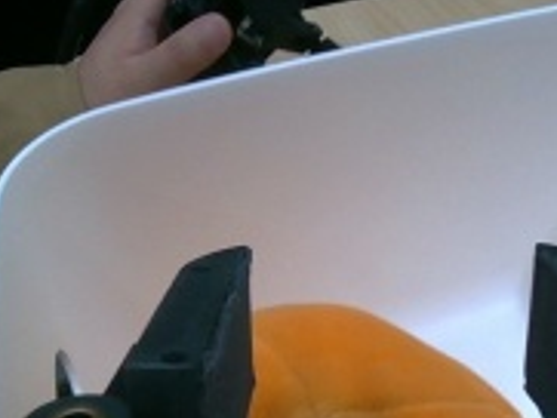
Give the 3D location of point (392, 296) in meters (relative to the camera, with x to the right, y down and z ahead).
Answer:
(0.050, 0.038, 0.287)

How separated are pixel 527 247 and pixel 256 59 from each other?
0.555ft

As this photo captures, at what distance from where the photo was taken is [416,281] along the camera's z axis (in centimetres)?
28.8

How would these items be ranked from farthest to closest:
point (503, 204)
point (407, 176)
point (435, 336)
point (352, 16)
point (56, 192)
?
point (352, 16) > point (435, 336) > point (503, 204) > point (407, 176) > point (56, 192)

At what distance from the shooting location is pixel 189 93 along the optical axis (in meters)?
0.200

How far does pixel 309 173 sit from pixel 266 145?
0.069 feet

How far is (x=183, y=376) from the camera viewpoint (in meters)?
0.070

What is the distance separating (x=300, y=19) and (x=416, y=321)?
0.194 m

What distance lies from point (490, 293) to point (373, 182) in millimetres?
102

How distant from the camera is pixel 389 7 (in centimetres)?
53.5

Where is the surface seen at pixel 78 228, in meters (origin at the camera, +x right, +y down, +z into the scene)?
(-0.059, 0.006, 0.204)

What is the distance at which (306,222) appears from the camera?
0.246 metres

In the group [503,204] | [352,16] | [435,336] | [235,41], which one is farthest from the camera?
[352,16]

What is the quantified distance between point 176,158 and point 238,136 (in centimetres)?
2.0

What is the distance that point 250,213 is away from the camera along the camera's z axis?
9.21 inches

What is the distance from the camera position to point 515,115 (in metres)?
0.244

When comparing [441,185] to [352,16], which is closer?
[441,185]

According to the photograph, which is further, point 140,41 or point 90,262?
point 140,41

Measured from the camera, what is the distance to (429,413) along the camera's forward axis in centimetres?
13.1

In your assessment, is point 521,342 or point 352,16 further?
point 352,16

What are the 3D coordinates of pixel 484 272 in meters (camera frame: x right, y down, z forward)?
(0.095, 0.029, 0.299)

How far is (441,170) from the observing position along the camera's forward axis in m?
0.251

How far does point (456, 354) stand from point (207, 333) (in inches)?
9.40
